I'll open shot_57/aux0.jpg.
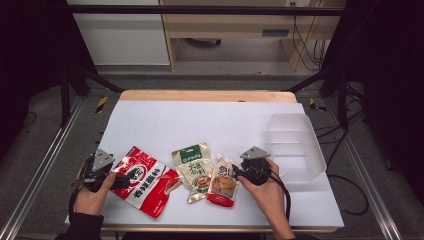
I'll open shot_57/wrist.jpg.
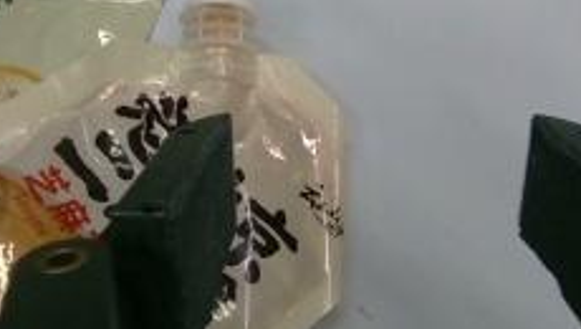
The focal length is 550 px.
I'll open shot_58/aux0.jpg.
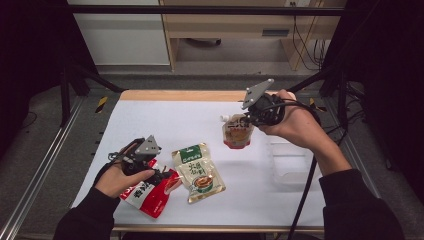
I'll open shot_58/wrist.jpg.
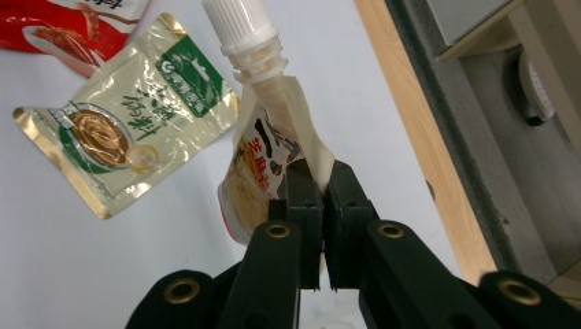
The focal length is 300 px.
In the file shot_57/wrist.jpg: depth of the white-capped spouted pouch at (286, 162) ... 6.2 inches.
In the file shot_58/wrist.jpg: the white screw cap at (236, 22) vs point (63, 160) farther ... Point (63, 160).
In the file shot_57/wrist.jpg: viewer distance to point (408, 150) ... 6.3 inches.
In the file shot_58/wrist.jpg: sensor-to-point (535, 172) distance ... 57.2 inches.
